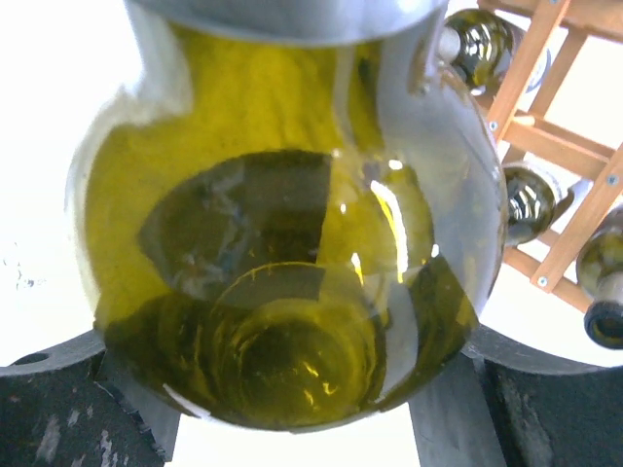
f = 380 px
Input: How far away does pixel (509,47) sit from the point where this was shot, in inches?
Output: approximately 13.4 in
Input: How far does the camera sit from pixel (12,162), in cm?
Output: approximately 17.3 cm
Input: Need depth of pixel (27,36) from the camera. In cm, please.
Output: approximately 18.9 cm
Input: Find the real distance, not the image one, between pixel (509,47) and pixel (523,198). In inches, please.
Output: approximately 5.5 in
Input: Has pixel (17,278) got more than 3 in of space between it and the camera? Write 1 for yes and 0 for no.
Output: 1
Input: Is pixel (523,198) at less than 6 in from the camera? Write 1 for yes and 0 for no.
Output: 0
